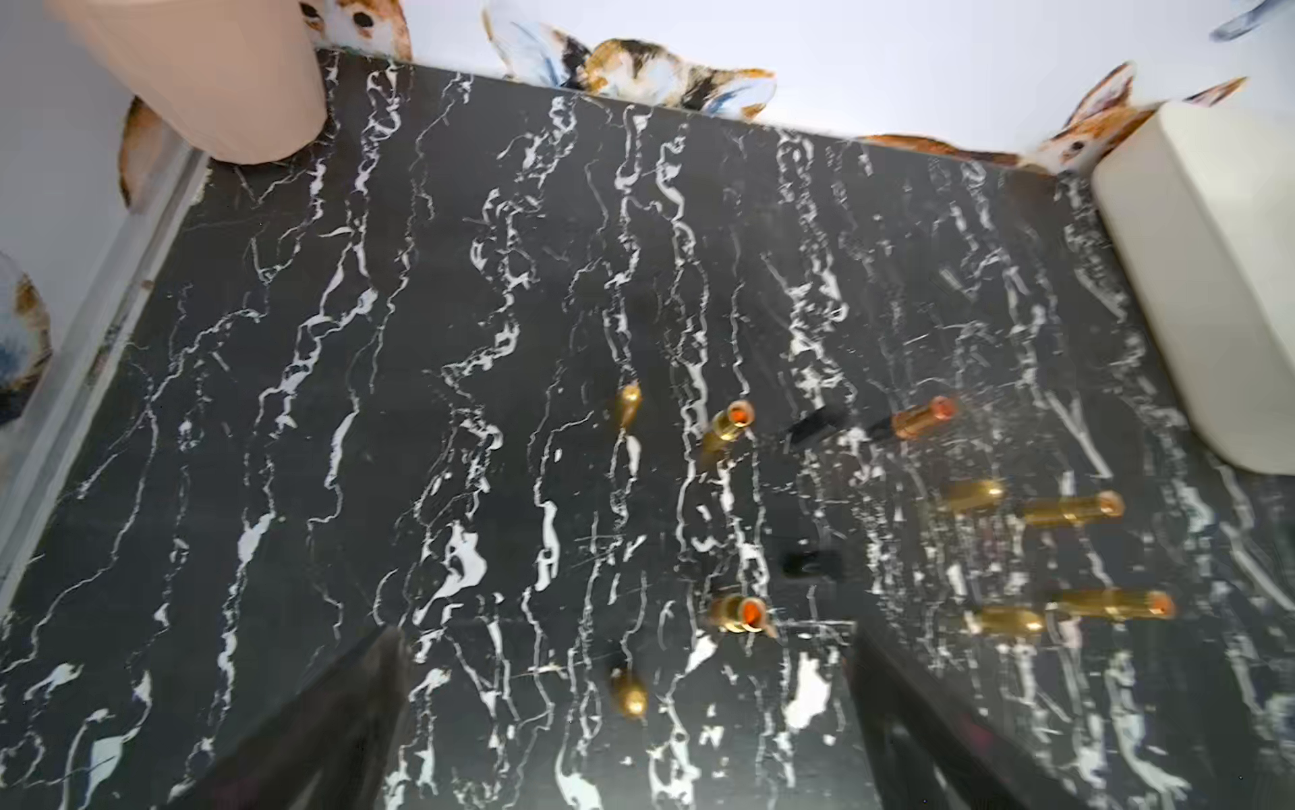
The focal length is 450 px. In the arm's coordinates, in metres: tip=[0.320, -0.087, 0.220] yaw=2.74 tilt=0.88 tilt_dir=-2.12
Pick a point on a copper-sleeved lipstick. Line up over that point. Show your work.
Copper-sleeved lipstick: pixel (918, 417)
Where the gripper would land: (574, 616)
Error right in the image ≈ 0.227 m
Error up in the image ≈ 0.117 m
Image right, in the arm's axes = (cos(yaw), sin(yaw)) = (cos(2.74), sin(2.74)) = (-0.920, 0.391)
Image up, in the arm's axes = (-sin(yaw), cos(yaw)) = (-0.391, -0.920)
Move = error right × image right + error up × image up = 0.227 × (-0.920, 0.391) + 0.117 × (-0.391, -0.920) = (-0.255, -0.019) m
Goal = tip + move = (0.320, -0.087) + (-0.255, -0.019) = (0.065, -0.106) m
Distance to move = √((-0.255)² + (-0.019)²) = 0.256 m
Lined up before the move (within 0.02 m)? 0.256 ≥ 0.02, so no
